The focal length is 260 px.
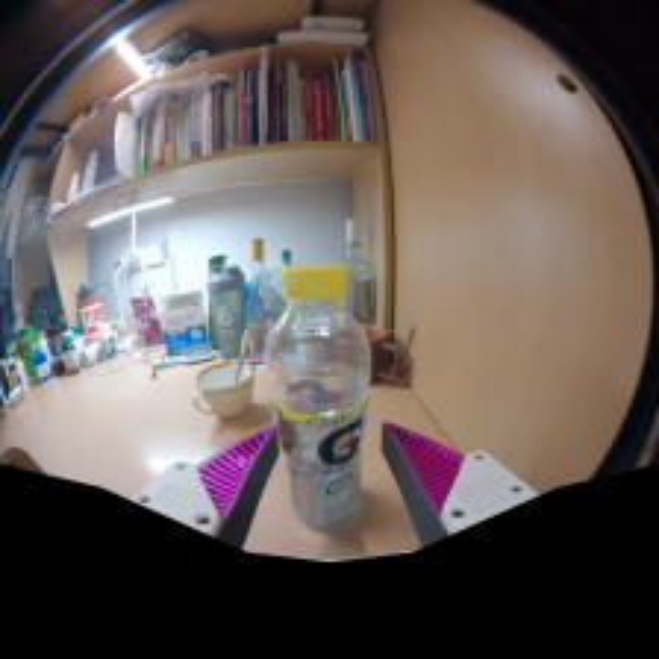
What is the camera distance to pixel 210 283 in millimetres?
536

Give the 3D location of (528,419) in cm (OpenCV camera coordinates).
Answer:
(18.2, 8.4, 17.2)

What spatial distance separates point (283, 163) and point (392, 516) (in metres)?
0.662

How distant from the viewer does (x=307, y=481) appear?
17.4 cm

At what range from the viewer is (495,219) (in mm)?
203

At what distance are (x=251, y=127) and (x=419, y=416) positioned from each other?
2.097 feet

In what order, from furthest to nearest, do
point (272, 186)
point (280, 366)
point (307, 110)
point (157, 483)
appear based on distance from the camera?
point (272, 186)
point (307, 110)
point (280, 366)
point (157, 483)

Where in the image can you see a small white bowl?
(225, 386)

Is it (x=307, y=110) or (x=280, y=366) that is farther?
(x=307, y=110)

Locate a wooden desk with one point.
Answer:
[119, 428]

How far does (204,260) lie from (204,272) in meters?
0.042

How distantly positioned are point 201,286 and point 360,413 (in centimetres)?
83.3

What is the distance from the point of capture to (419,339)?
16.46 inches

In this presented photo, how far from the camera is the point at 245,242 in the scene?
0.803 meters

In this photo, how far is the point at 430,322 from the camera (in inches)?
14.64

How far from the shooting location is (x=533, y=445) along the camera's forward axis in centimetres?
15.7

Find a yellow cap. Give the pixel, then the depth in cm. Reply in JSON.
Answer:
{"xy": [313, 286], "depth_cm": 14.8}

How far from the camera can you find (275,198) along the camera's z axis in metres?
0.774

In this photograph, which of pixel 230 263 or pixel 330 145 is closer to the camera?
pixel 330 145

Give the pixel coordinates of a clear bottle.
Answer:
[319, 413]

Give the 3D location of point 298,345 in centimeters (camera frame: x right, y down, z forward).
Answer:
(-1.9, 1.0, 15.1)
